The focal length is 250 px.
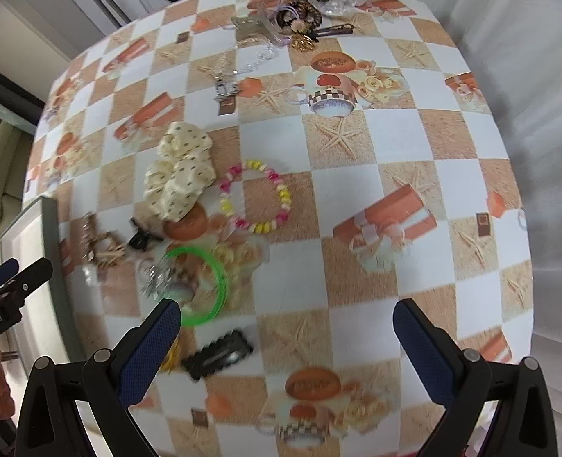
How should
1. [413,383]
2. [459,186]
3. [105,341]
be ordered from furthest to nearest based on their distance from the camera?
1. [105,341]
2. [459,186]
3. [413,383]

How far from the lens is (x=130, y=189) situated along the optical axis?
25.7cm

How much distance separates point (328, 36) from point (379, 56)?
2.81 inches

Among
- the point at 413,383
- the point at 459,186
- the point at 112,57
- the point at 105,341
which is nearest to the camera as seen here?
the point at 413,383

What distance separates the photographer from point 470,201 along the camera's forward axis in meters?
0.214

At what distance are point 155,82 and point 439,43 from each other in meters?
0.415

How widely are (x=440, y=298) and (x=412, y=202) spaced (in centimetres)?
10.0

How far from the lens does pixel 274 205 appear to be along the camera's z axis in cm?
23.6

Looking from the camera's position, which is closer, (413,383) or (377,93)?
(413,383)

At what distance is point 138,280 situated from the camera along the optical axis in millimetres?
242

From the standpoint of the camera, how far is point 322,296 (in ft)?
0.723

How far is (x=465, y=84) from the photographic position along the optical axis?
0.229 meters

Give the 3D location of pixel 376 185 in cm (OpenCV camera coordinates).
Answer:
(9.1, -4.2, 22.8)

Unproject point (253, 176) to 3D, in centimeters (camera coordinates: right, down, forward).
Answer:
(-2.7, -5.0, 24.1)

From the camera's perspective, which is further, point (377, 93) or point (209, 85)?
point (209, 85)

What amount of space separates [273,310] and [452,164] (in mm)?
241

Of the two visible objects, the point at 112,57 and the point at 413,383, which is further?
the point at 112,57

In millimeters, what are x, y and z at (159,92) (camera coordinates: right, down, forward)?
(-161, -180, 272)

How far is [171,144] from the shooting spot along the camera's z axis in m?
0.213

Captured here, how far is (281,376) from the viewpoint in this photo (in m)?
0.214

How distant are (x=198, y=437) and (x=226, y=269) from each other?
211 mm

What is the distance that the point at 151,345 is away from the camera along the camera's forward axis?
80mm

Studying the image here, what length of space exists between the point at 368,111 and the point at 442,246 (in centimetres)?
16.0
